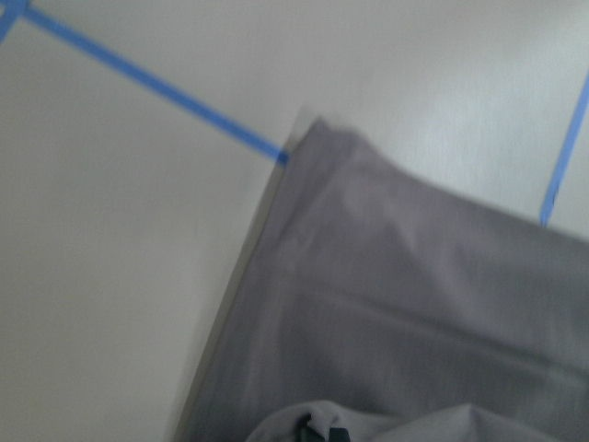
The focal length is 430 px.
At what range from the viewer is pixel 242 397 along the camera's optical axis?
10.19 inches

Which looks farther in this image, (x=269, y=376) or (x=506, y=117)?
(x=506, y=117)

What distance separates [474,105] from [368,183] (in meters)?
0.114

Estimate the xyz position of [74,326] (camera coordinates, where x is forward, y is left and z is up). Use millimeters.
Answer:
(255, 132, -61)

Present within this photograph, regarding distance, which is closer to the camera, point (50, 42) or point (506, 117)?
point (50, 42)

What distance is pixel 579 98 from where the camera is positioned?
0.351 metres

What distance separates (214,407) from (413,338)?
135 millimetres

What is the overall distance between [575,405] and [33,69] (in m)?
0.431

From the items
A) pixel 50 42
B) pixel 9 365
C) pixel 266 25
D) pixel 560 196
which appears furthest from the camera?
pixel 560 196

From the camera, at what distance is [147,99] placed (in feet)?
0.920

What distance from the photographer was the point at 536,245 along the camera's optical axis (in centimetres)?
31.9

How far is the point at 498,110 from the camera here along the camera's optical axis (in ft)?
1.095

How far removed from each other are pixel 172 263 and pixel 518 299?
0.244m

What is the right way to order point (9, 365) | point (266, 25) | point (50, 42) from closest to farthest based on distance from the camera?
point (9, 365)
point (50, 42)
point (266, 25)

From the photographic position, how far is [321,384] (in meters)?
0.269

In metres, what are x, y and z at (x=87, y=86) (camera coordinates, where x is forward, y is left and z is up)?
(0.274, 0.133, 0.088)

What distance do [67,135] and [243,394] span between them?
19.4cm

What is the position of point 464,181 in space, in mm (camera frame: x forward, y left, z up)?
(318, -126, 31)

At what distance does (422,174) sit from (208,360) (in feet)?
0.641

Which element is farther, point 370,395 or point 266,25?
point 266,25

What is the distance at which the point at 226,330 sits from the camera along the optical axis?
267 mm

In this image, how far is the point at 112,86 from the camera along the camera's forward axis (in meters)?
0.277

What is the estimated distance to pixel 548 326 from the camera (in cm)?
30.8
